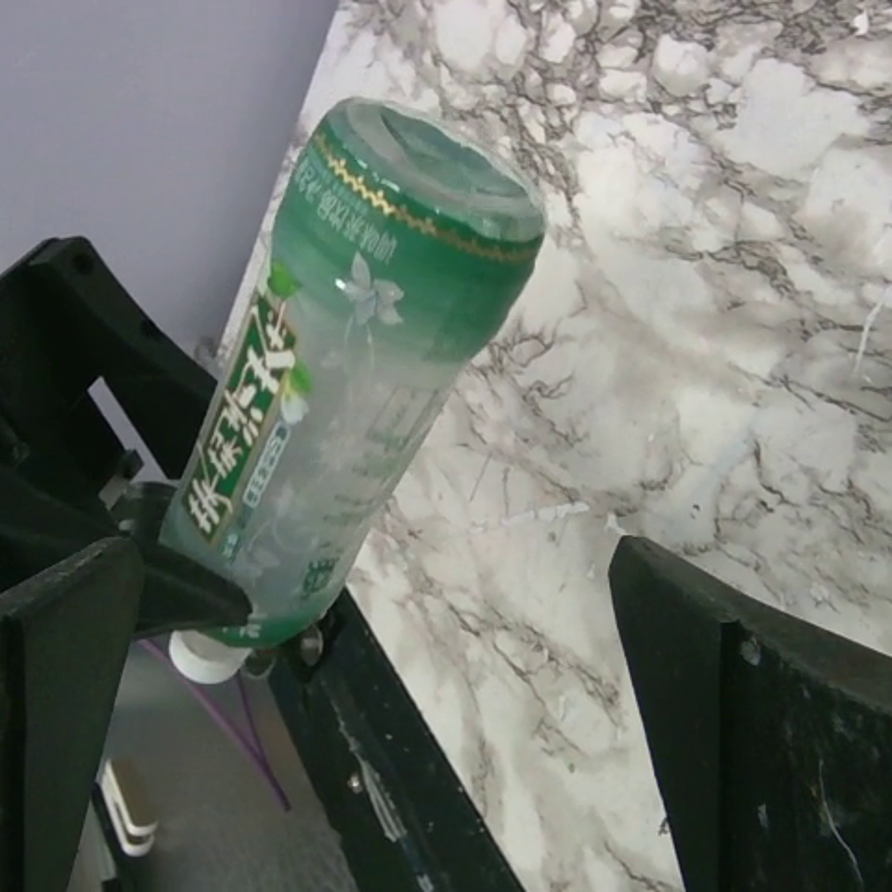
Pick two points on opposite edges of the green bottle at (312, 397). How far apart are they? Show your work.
Physical size ~ 5.7 cm
Edges: (232, 351), (413, 455)
Apparent size = sqrt((413 - 232)**2 + (455 - 351)**2) = 209 px
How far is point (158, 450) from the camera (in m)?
0.310
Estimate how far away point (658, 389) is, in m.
0.363
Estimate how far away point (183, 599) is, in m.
0.243
